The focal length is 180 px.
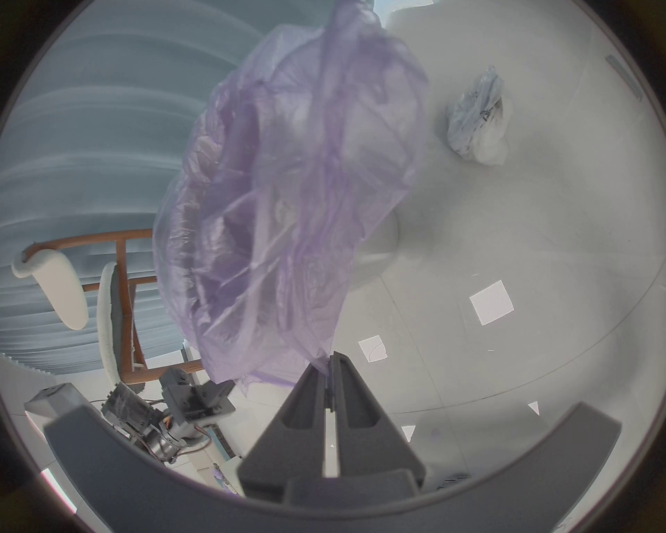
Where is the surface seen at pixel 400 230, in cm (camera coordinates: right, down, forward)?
(10.2, -5.3, 25.4)

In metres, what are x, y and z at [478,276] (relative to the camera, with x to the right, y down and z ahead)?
(0.190, 0.013, 0.192)

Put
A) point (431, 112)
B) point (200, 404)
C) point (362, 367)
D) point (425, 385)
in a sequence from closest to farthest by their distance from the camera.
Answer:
point (200, 404), point (431, 112), point (425, 385), point (362, 367)

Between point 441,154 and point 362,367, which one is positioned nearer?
point 441,154

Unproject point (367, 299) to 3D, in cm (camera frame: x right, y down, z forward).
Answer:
(6.0, 5.7, 30.1)

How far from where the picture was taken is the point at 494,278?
17.9 centimetres

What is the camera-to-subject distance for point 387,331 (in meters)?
0.281

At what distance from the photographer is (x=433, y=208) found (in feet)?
0.726

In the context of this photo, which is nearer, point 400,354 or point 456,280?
point 456,280

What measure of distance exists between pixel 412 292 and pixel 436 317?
0.052 meters

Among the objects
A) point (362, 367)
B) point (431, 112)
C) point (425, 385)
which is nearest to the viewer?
point (431, 112)

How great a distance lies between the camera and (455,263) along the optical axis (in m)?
0.210

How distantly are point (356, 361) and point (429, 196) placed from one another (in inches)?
12.35

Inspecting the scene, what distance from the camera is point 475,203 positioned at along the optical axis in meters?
0.185

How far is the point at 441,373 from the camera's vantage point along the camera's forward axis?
226 mm

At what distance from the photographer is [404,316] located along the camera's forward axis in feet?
0.856

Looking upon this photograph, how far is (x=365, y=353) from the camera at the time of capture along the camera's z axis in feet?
1.021

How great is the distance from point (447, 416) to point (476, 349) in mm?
142

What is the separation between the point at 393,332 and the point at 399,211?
19.0cm

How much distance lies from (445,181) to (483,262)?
0.118m

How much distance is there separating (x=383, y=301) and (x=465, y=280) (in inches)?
5.07

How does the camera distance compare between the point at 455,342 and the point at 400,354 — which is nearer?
the point at 455,342

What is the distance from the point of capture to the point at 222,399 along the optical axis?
0.521ft
